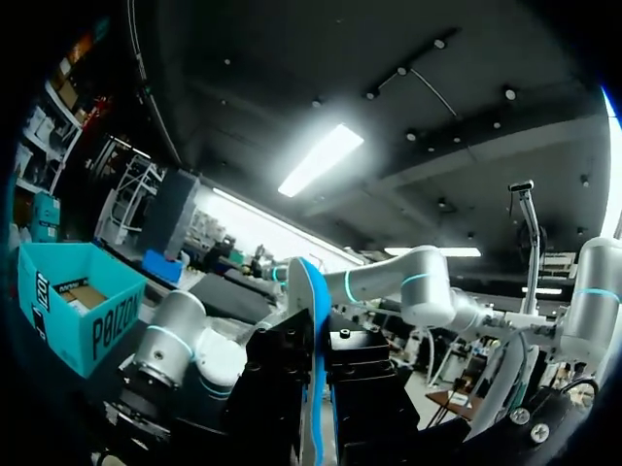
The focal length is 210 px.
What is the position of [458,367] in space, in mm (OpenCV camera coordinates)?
(2438, 2226, 2394)

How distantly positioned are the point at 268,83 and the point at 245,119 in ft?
2.881

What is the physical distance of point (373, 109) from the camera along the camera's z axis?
5.933 ft

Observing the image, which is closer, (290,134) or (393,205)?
(290,134)

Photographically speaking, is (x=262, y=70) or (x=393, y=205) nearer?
(x=262, y=70)

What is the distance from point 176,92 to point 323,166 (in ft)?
9.194

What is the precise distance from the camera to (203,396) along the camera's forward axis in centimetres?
33.0

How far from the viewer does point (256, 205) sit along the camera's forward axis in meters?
4.417

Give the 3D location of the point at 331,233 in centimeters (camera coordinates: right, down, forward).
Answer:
(33.9, -12.5, 474.8)

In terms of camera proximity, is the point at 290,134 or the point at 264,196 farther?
the point at 264,196

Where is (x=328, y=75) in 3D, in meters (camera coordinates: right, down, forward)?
(0.118, -1.648, 1.579)

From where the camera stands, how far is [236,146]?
329.3cm

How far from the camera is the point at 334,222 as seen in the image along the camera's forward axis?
15.819 ft

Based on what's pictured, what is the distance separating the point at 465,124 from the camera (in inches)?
56.37

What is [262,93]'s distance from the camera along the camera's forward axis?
6.739 ft

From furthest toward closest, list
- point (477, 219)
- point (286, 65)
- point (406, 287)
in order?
point (477, 219), point (286, 65), point (406, 287)

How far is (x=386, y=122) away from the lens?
6.277 ft

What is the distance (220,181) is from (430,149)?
4.223 metres

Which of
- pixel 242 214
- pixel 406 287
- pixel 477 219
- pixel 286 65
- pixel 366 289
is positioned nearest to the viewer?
pixel 406 287

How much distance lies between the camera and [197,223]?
394.1 centimetres

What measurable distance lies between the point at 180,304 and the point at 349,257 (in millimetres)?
4717

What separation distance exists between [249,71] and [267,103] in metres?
0.543

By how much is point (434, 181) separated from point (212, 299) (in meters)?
2.930
